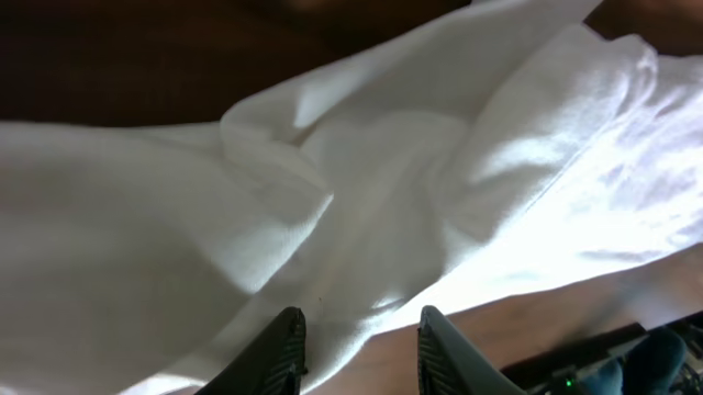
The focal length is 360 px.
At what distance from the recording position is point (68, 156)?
101 mm

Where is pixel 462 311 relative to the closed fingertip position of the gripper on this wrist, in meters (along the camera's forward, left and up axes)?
(0.182, -0.086, -0.054)

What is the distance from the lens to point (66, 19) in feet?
0.28

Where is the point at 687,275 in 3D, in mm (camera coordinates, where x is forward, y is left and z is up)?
(466, -440, -102)

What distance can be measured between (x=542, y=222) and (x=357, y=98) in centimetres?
16.3

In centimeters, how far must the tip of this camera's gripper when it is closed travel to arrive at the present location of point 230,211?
6.0

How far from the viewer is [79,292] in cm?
12.5

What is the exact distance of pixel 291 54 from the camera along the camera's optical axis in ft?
0.35

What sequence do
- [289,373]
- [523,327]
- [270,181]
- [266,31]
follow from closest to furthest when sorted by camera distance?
1. [289,373]
2. [266,31]
3. [270,181]
4. [523,327]

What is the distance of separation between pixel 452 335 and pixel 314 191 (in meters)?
0.07

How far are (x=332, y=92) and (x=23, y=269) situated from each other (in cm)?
11.5

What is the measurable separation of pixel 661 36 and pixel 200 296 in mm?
233

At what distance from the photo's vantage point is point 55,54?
8.7 centimetres

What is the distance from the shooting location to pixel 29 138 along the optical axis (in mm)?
95

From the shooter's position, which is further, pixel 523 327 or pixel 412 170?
pixel 523 327

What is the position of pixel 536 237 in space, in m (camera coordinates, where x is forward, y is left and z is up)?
(0.236, -0.122, -0.026)

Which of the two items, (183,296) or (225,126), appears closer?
(225,126)

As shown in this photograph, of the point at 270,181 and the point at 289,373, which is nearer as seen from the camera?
the point at 289,373

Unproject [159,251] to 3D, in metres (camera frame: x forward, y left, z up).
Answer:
(0.127, 0.069, -0.019)

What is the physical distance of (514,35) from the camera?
0.13 m

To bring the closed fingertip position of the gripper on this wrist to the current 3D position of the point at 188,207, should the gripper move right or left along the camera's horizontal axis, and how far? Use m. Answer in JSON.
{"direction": "left", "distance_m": 0.055}

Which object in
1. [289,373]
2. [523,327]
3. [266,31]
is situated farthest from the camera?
[523,327]

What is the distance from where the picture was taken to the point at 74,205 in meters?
0.11

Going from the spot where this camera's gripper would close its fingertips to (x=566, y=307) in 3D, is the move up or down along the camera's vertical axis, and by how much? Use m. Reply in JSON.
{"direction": "down", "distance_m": 0.080}

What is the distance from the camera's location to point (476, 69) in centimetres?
13.0

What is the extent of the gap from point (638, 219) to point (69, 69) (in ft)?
1.16
